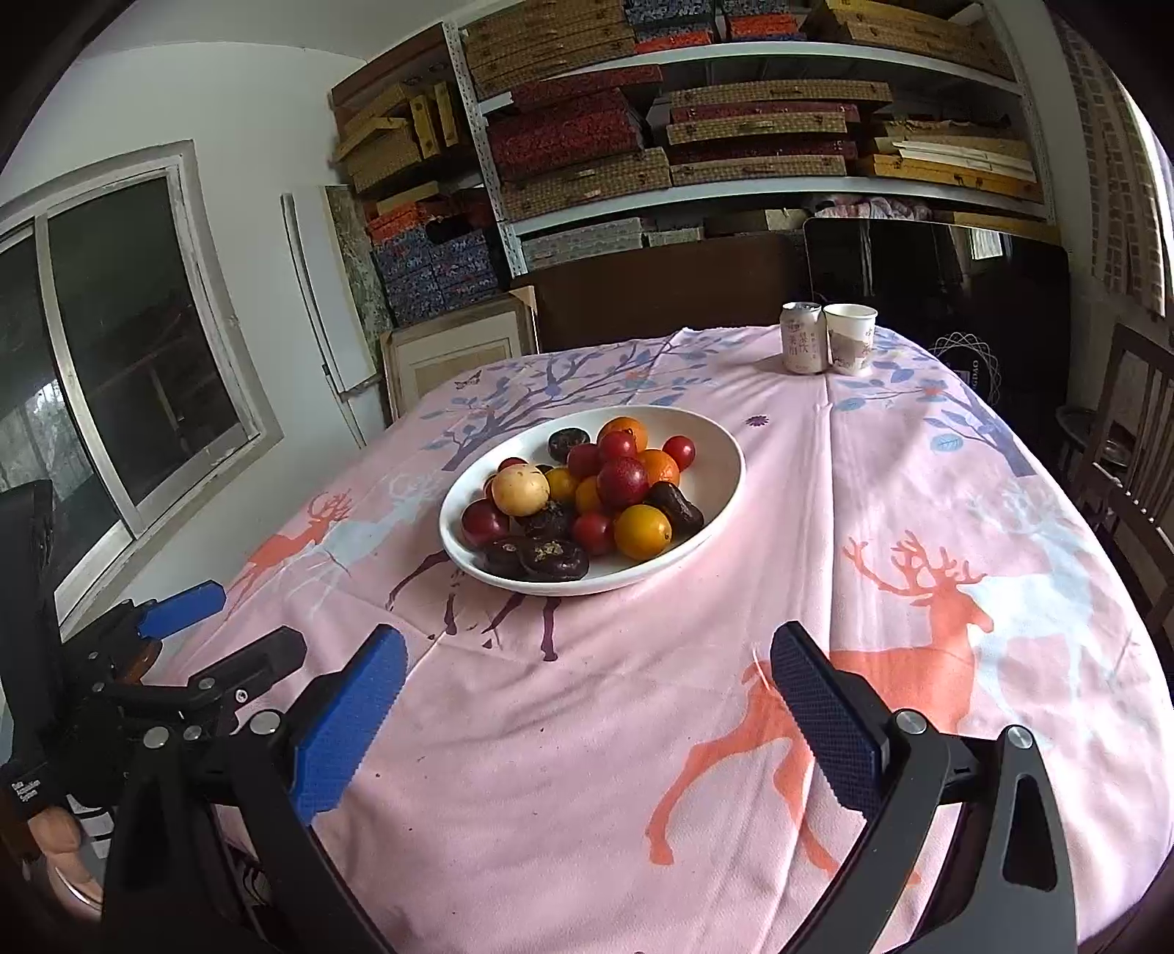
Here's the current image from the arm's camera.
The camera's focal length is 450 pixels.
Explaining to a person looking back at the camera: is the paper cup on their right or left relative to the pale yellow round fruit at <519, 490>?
left
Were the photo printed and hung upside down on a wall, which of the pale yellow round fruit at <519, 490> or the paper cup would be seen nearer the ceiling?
the pale yellow round fruit
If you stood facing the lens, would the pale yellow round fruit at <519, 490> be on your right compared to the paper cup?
yes
